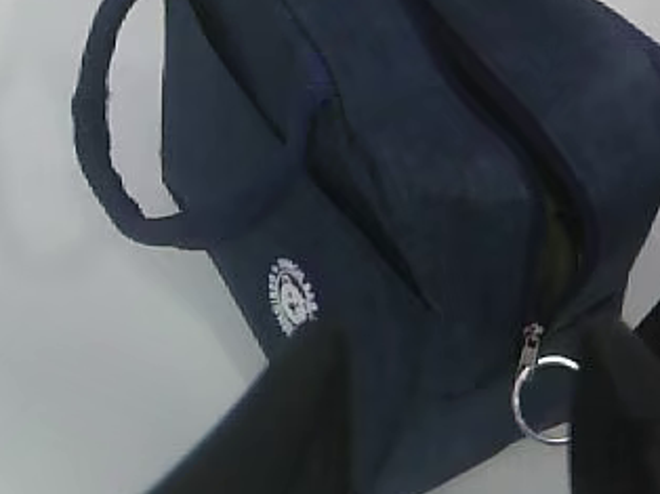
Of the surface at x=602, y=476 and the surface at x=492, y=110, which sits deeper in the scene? the surface at x=492, y=110
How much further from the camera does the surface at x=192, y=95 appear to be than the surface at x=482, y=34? 7.8cm
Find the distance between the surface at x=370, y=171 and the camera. 30.0cm
